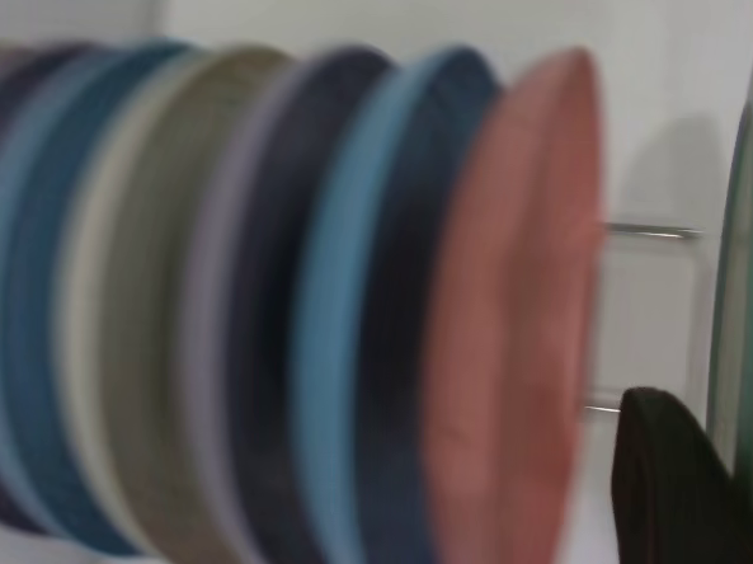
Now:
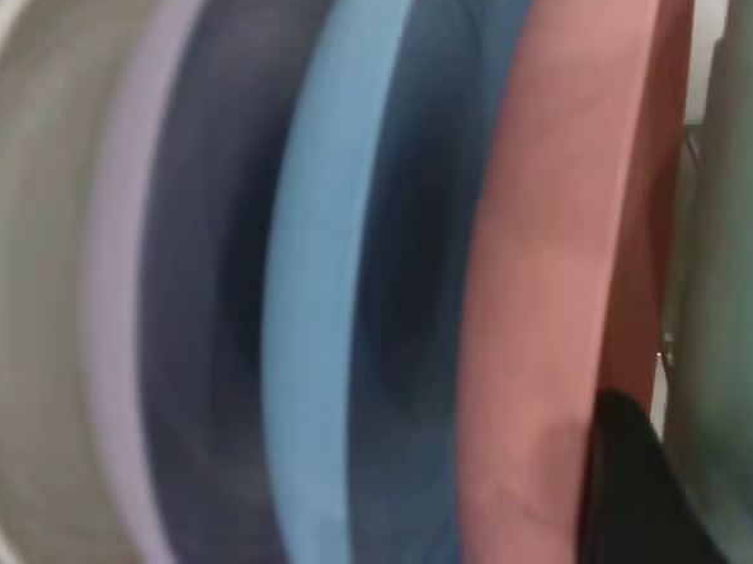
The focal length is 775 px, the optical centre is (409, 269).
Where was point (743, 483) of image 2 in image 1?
moved
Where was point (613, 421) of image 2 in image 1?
on the gripper
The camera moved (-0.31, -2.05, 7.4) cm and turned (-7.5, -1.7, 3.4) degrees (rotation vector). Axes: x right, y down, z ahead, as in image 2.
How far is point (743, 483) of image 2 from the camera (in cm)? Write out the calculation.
In image 1: it moved, so can't triangulate
Depth by eye ~ 12.1 cm
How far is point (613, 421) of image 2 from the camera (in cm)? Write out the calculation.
In image 1: it moves with the camera, so can't triangulate
Depth by eye ~ 10.3 cm
